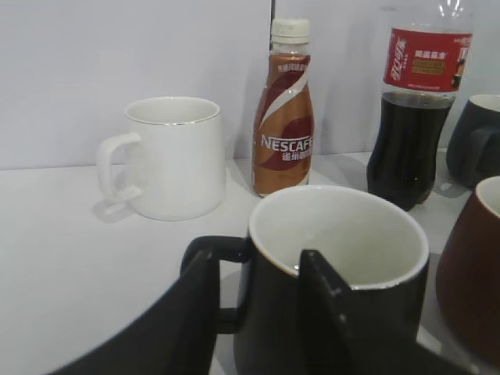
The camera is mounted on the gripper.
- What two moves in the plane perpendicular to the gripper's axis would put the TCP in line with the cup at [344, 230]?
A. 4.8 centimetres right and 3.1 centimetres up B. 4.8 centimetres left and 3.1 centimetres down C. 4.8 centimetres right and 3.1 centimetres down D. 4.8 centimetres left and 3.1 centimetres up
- C
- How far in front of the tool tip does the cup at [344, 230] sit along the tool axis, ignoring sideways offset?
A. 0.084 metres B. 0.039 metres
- A
